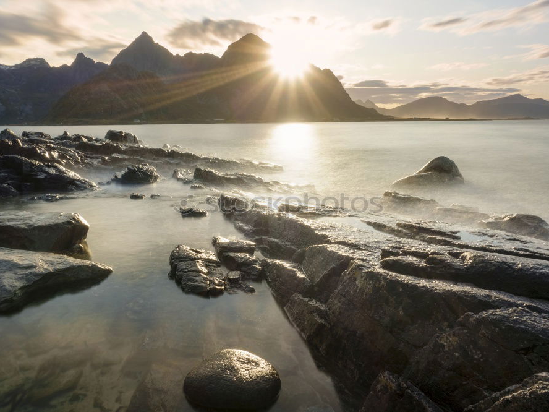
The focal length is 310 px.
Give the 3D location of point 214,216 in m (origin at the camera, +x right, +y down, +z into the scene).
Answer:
(-3.15, 0.54, 16.45)

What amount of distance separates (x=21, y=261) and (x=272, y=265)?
6.78 meters

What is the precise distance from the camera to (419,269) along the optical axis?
6195 mm

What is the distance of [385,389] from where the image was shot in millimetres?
4589

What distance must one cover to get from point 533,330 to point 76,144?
45717mm

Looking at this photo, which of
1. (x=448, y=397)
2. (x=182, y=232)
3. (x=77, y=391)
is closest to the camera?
(x=448, y=397)

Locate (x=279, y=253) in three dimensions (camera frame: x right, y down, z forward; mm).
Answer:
(191, 1698, 11131)

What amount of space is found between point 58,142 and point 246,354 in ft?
146

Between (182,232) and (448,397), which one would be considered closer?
(448,397)

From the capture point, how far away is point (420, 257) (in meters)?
6.99

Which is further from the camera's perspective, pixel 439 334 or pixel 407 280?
pixel 407 280

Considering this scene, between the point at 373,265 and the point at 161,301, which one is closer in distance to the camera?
the point at 373,265

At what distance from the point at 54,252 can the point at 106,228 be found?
11.6 feet

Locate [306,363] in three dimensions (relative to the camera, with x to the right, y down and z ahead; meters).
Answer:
(0.64, 3.15, 6.21)

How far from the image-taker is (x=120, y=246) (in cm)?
1167

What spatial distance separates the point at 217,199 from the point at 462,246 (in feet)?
50.6

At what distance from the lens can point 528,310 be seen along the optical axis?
14.9 ft

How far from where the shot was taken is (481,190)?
29.0 meters

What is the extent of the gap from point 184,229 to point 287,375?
9.41 metres

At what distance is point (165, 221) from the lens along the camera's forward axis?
15183mm

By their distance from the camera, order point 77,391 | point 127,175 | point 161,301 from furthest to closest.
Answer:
point 127,175
point 161,301
point 77,391

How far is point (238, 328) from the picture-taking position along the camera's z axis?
23.3 ft

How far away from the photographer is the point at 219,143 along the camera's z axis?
3127 inches
